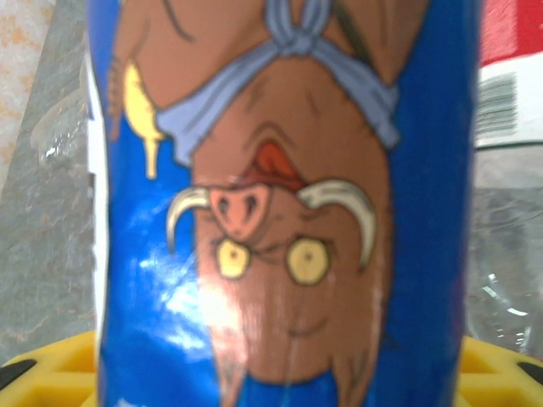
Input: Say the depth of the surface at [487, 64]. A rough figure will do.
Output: Around 13 centimetres.
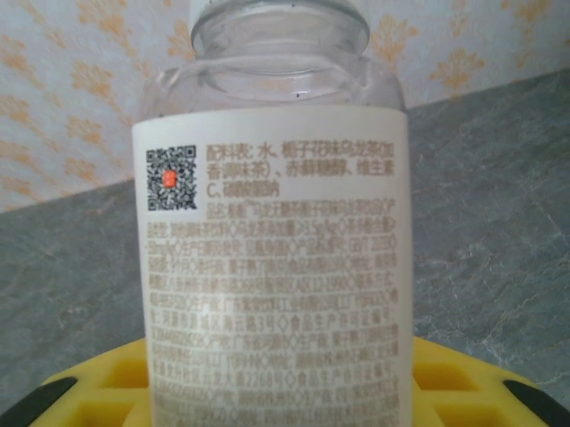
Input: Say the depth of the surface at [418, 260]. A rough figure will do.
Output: Around 33 centimetres.
